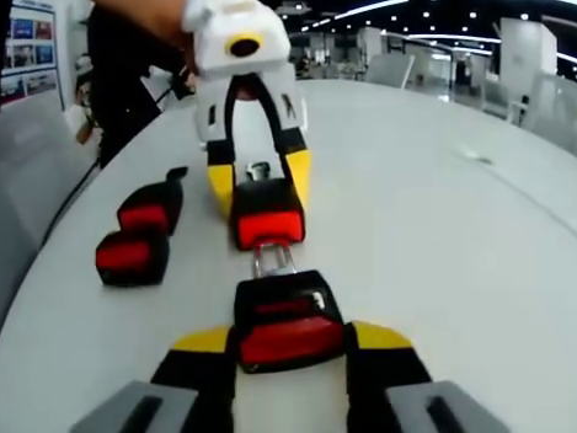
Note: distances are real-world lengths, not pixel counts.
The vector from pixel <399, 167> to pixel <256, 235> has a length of 8.5 inches.
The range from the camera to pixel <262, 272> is 6.3 inches.
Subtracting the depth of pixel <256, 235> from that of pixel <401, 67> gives 40.5 inches.
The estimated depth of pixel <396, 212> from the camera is 8.5 inches.
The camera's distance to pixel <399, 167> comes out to 11.8 inches.
